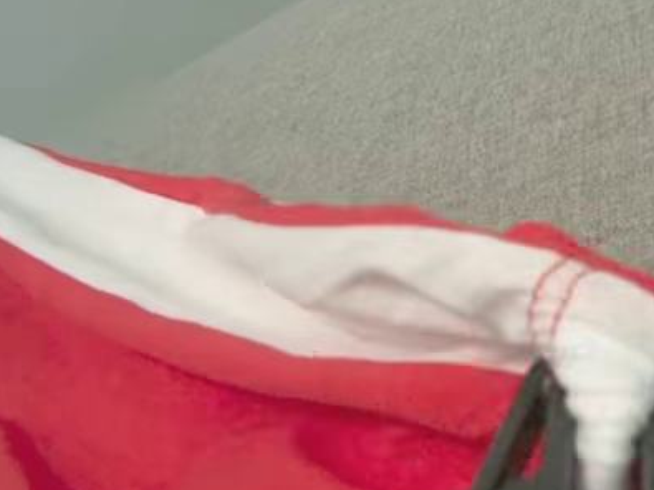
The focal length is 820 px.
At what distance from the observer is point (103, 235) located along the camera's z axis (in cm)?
22.0

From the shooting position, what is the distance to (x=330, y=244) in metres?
0.154

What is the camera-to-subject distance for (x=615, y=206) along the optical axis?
0.164m

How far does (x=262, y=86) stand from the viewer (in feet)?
1.061

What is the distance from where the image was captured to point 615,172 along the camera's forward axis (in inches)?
6.65

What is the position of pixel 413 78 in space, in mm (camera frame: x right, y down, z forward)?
(26, -49, 249)

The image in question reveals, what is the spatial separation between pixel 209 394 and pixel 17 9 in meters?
0.678

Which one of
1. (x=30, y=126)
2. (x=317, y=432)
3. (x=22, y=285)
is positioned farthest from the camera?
(x=30, y=126)

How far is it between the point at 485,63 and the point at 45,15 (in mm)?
636

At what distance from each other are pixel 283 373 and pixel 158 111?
24.4 centimetres

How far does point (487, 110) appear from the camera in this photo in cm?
21.3

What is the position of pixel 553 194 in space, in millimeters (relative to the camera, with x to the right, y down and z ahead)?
(50, -12, 178)

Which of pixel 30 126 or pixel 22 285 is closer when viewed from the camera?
pixel 22 285

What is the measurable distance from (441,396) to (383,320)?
0.018 meters

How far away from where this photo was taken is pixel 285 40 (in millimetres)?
345

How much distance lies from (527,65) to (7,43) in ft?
2.287

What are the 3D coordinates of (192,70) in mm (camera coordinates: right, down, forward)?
(-55, -76, 396)

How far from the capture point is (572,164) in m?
0.180

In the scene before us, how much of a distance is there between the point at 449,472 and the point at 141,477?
0.269 feet

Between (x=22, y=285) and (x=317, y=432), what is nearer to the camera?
(x=317, y=432)

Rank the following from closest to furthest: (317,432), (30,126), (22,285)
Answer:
(317,432)
(22,285)
(30,126)

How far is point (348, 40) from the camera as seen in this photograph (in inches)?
11.84
